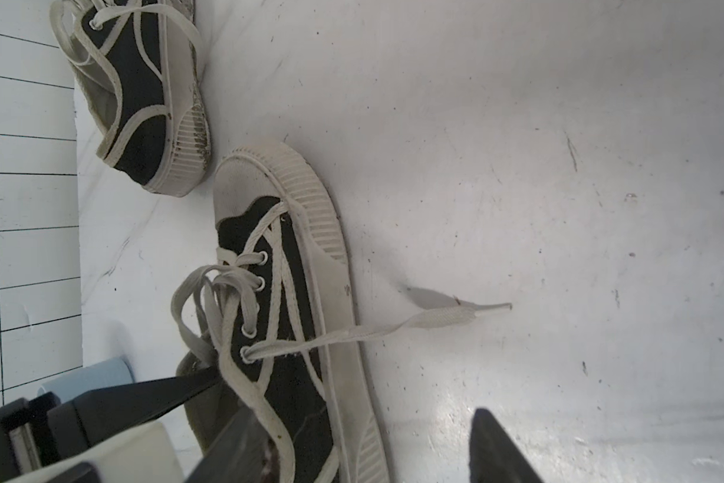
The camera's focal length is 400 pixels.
Where is the shoe at (282,337) left-right relative to the gripper fingers, and how far?
A: left: 1.8 inches B: right: 1.8 inches
A: left: 1.8 inches
In order to align with the sneaker at (129,39), should the arm translate left or right?
A: left B: right
A: left
tcp to the shoe at (282,337) along the approach axis, how far
A: 2.5 inches B: 1.6 inches C: 4.1 inches
C: 4.1 inches
